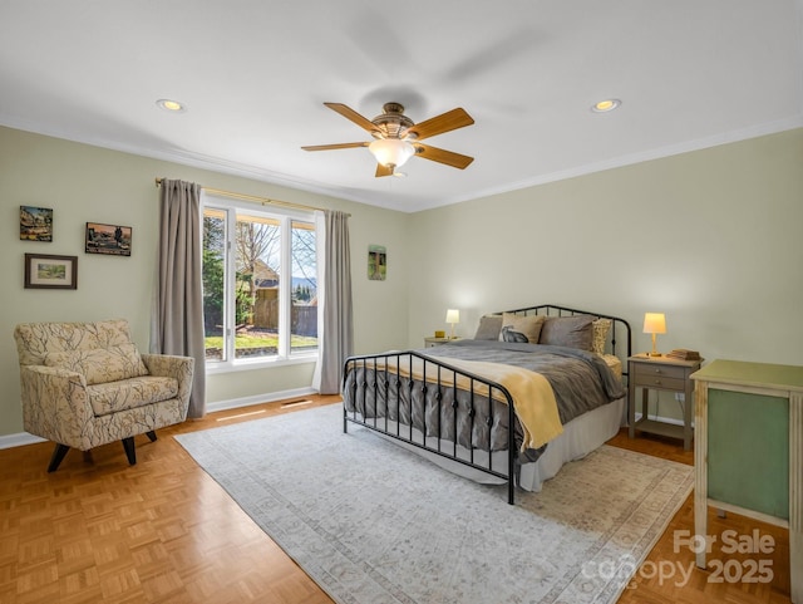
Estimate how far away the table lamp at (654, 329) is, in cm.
343.6
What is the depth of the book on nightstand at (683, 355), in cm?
330.9
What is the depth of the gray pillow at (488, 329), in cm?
454.7
